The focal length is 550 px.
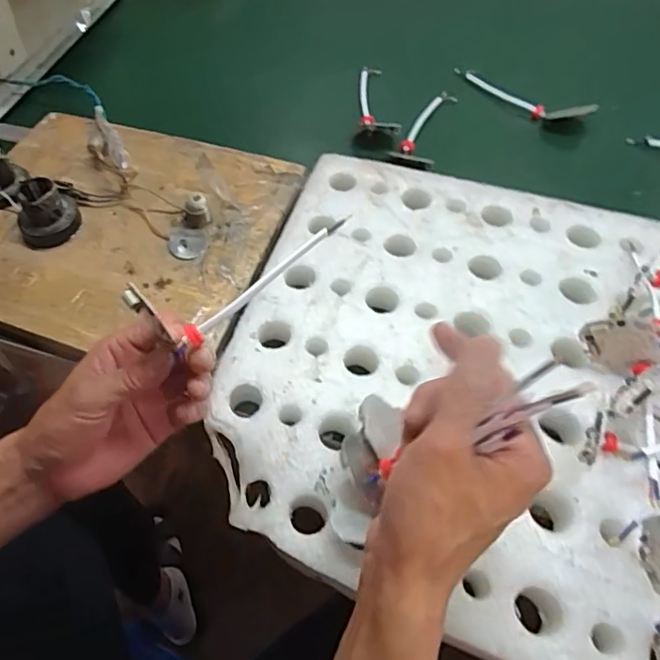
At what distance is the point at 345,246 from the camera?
0.49 m

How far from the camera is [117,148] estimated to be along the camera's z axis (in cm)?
53.8

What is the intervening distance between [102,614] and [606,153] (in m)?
0.75

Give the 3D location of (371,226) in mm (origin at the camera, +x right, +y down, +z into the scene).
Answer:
(31, -94, 505)

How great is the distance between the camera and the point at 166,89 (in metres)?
0.80

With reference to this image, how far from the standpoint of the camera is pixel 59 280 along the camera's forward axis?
469 millimetres

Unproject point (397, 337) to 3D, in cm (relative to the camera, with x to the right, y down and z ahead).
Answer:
(4.7, 0.4, 44.6)

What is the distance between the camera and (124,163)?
528mm

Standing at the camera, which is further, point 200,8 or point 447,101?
point 200,8

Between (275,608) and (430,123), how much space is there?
77.7cm

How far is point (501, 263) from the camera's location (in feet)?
1.61

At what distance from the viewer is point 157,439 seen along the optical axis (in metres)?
0.35

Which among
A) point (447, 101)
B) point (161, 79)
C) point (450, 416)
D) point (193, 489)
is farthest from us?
point (193, 489)

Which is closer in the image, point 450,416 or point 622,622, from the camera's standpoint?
point 450,416

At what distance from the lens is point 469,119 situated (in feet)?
2.20

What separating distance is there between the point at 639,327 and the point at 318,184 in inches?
11.19

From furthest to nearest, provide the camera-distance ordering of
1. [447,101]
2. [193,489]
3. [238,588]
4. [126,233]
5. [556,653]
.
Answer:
[193,489], [238,588], [447,101], [126,233], [556,653]

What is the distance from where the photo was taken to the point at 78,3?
63.8 centimetres

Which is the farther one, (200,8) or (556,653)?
(200,8)

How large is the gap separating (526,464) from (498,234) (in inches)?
10.54

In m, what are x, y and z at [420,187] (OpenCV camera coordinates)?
(0.079, -0.136, 0.538)

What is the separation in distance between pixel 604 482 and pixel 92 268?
431 mm

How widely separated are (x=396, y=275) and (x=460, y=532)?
246 mm
